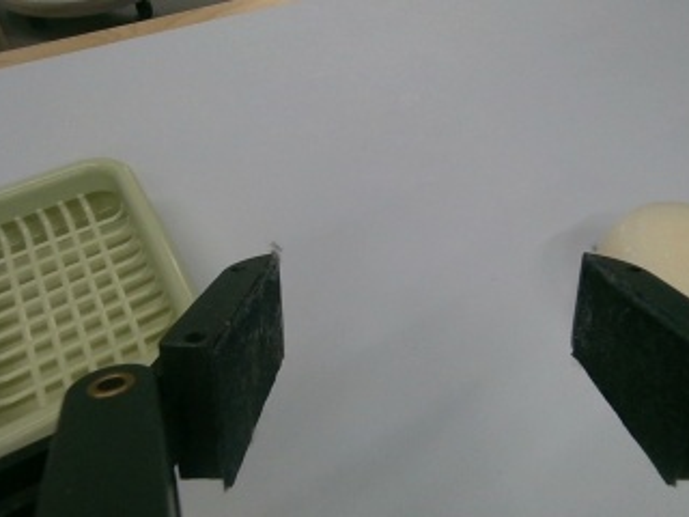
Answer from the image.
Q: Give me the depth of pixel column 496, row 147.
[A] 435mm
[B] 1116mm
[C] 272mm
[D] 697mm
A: C
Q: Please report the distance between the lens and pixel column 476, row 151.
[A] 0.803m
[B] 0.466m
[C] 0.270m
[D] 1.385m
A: C
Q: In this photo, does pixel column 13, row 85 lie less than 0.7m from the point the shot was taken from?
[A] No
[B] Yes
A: B
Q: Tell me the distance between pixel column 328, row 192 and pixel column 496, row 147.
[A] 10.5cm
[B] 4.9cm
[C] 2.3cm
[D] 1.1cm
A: A
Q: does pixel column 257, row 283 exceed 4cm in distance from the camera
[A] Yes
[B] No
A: A
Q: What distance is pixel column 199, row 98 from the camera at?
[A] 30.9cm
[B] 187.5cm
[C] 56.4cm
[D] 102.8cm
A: A
